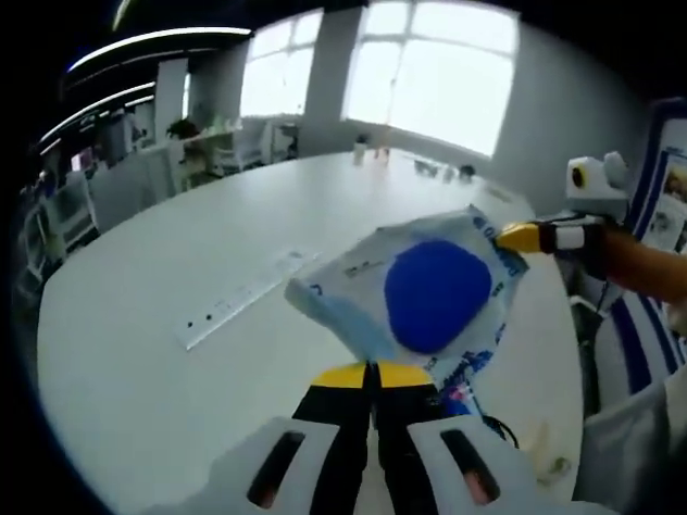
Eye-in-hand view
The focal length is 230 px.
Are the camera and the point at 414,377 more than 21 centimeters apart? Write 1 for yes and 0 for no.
0
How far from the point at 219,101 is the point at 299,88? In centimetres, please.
243 centimeters.
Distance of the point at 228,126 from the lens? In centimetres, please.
250 centimeters.
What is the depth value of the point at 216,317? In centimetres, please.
29 centimeters.
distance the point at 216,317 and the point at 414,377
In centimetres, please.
30 centimeters.
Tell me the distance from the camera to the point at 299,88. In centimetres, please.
248 centimeters.
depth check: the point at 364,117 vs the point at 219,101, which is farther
The point at 219,101.
